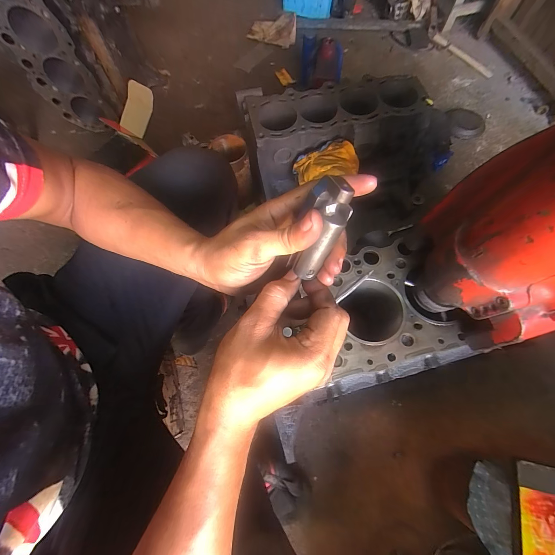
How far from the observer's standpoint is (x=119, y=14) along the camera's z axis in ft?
2.82

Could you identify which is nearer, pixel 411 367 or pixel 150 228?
pixel 150 228

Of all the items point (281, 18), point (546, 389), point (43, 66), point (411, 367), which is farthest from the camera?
point (281, 18)

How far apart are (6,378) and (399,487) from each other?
0.69m

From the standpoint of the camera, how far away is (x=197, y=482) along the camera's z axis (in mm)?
179

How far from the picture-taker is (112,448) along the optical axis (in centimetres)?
32.9

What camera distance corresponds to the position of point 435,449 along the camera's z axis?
584 mm

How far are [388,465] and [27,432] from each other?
0.65 meters

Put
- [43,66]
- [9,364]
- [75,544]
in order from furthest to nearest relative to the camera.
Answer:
[43,66] > [75,544] > [9,364]

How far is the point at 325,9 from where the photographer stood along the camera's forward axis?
3.543 feet

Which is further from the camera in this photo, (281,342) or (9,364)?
(9,364)

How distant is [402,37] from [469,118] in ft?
2.25

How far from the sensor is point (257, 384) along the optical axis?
0.18 metres

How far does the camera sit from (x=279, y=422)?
22.14 inches

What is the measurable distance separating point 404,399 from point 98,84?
1234mm

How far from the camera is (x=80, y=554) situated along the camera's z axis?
270mm

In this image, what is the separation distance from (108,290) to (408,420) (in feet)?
2.17

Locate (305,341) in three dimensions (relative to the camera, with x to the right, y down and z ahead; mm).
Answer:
(19, 45, 187)

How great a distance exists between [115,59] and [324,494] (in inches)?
54.28

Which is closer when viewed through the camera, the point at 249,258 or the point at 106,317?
the point at 249,258

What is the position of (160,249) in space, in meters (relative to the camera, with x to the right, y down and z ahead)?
(-0.114, -0.027, 0.259)

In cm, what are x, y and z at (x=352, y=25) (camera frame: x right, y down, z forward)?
(30.4, -101.7, 107.7)

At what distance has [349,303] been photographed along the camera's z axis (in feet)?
1.74
